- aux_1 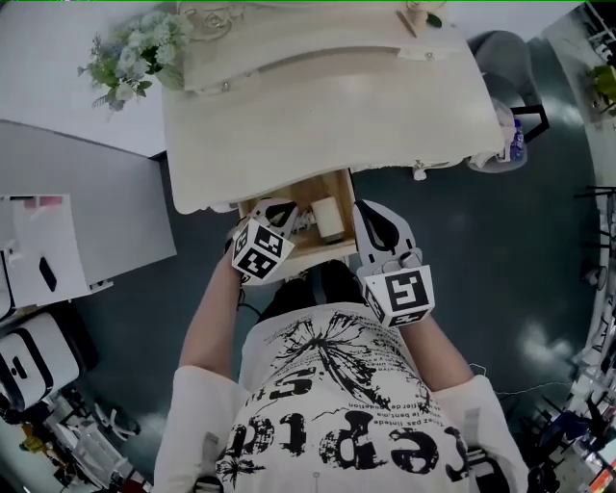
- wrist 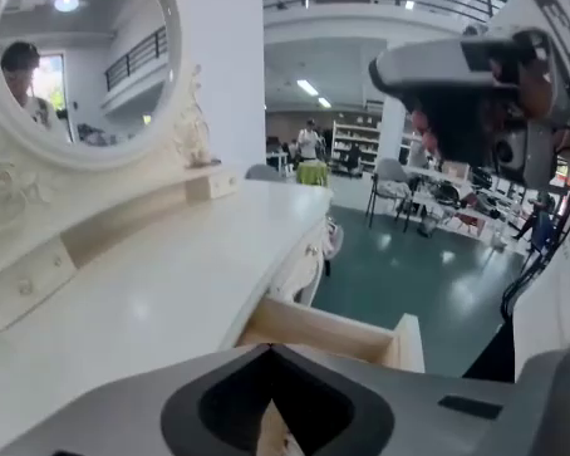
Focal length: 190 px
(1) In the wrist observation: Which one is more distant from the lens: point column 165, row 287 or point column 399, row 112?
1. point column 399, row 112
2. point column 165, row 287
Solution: 1. point column 399, row 112
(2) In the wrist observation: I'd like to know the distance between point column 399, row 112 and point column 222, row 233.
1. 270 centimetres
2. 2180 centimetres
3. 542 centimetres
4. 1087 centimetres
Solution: 1. 270 centimetres
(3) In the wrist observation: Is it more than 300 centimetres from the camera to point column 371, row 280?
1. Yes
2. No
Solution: 2. No
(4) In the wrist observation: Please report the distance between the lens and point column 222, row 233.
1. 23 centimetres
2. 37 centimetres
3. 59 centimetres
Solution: 2. 37 centimetres
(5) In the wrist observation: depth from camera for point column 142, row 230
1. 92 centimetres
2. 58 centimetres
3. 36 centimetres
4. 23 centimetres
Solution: 3. 36 centimetres
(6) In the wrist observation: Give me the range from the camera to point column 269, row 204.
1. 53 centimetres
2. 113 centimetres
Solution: 1. 53 centimetres
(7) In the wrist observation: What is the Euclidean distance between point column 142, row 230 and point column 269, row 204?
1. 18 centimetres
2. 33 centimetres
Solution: 2. 33 centimetres
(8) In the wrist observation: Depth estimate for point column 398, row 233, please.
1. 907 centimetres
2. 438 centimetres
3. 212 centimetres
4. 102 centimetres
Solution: 3. 212 centimetres
